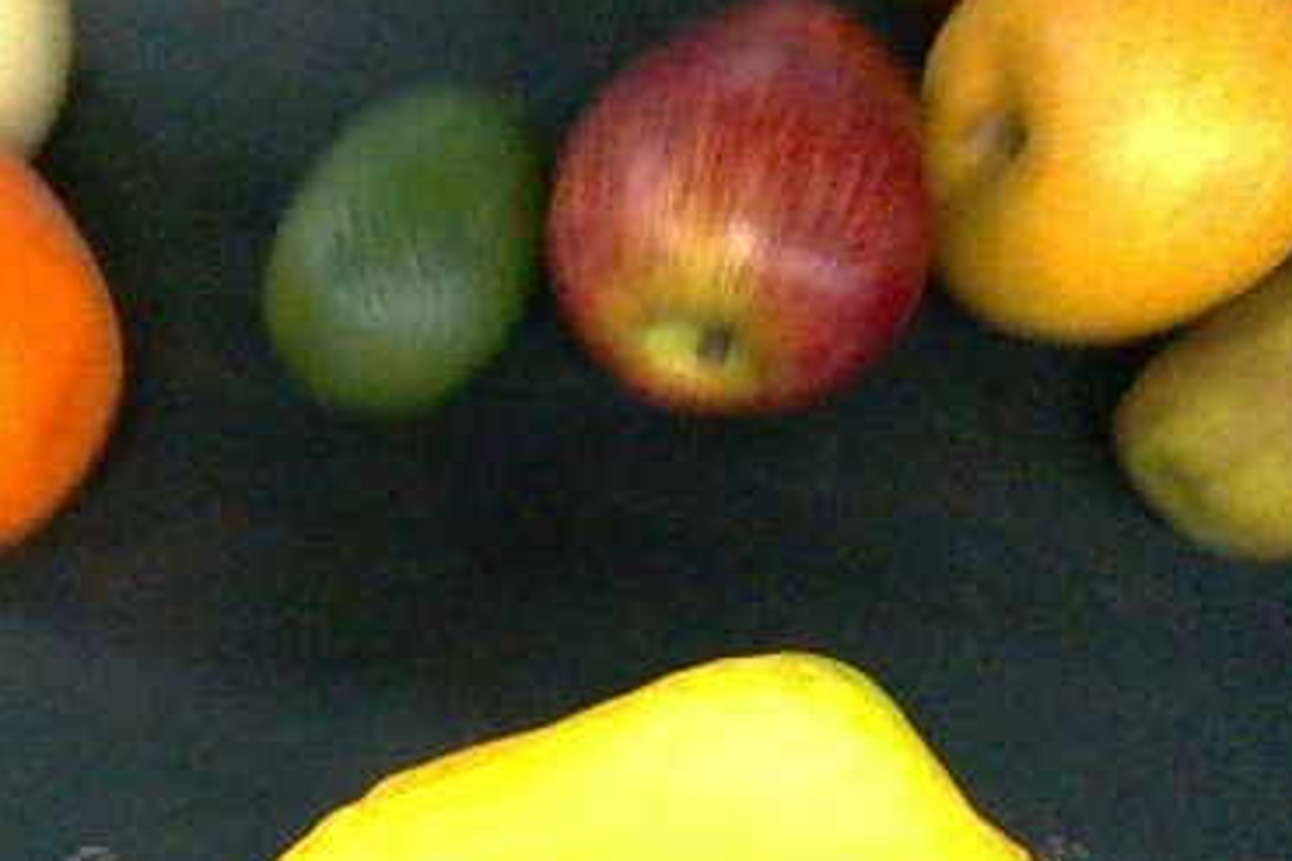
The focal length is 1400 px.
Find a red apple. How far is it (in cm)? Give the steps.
Location: (747, 201)
Edge pixels: (708, 19), (764, 410)
Apparent size = √((764 − 708)² + (410 − 19)²) = 395 px
Physical size ≈ 8.6 cm
Depth = focal length × physical size ÷ apparent size = 1400 × 8.6 ÷ 395 = 30.5 cm
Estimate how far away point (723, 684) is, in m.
0.08
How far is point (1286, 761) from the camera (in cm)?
30.1
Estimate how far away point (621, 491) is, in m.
0.33
